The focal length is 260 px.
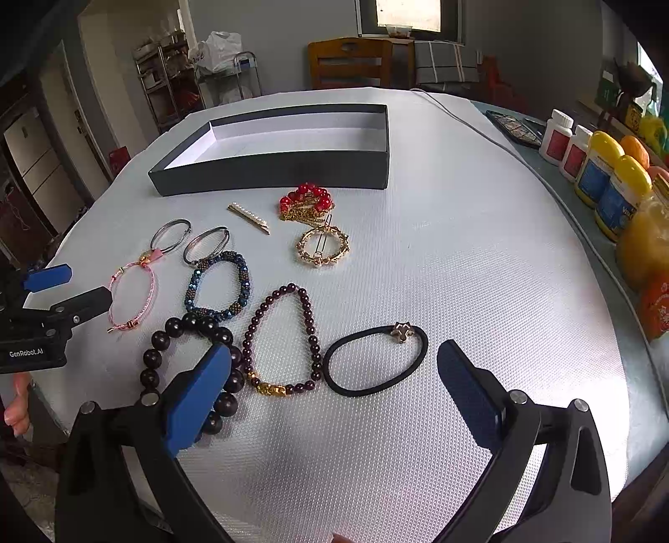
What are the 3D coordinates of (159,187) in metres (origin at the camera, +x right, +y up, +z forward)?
(-0.229, 0.115, 0.272)

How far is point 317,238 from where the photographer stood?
206 mm

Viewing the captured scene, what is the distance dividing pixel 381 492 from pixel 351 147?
0.341m

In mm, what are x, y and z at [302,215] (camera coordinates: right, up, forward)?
(-25, 51, 222)

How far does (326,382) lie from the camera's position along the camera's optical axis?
0.445 ft

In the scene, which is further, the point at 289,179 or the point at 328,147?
the point at 328,147

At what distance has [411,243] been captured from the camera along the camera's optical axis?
0.637 feet

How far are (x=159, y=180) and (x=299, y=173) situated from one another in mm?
192

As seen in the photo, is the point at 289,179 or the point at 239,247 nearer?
the point at 239,247

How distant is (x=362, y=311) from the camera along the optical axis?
0.533 ft

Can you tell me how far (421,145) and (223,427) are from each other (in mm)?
369

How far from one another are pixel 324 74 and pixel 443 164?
1.153m

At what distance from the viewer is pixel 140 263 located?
0.207 meters

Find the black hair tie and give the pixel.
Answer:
(376, 361)

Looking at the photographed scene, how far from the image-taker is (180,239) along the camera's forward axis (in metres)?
0.222

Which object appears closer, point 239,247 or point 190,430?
point 190,430

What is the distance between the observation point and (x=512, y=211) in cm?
21.2

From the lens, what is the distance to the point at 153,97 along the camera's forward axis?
1.607 meters
